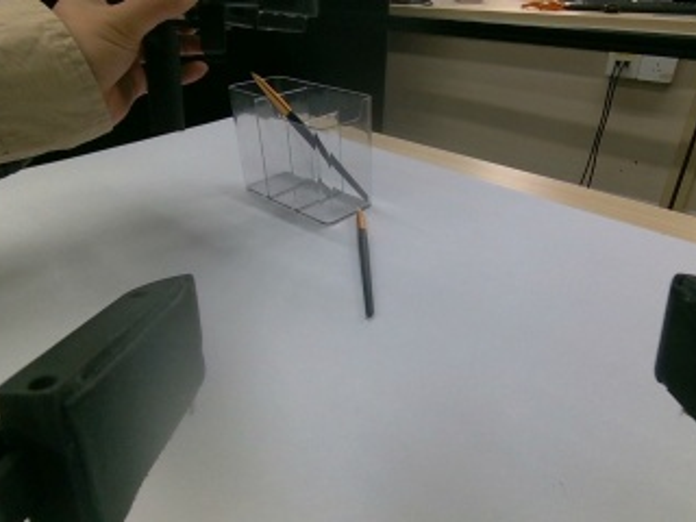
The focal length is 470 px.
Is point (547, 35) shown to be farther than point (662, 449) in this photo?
Yes

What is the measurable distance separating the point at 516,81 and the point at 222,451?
60.05 inches

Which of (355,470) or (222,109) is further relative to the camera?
(222,109)

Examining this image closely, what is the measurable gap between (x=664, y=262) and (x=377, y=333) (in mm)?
231

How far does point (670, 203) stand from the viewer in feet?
4.38

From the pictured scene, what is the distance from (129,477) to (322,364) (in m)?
0.21

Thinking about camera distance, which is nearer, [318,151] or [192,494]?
[192,494]

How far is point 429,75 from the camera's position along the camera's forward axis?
1.66 m

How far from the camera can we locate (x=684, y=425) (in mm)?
216

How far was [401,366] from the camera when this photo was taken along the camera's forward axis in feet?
0.87

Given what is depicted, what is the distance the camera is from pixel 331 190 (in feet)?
1.32

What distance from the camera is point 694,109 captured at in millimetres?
1199

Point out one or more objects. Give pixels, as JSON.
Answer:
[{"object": "clear holder", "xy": [303, 164]}]

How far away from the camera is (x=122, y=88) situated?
344mm

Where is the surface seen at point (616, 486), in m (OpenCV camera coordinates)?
(0.115, 0.097, 0.194)

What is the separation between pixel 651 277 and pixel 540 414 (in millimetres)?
166

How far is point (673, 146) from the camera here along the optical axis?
4.163 feet

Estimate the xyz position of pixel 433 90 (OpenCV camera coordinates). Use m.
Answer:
(0.311, -0.614, 1.678)
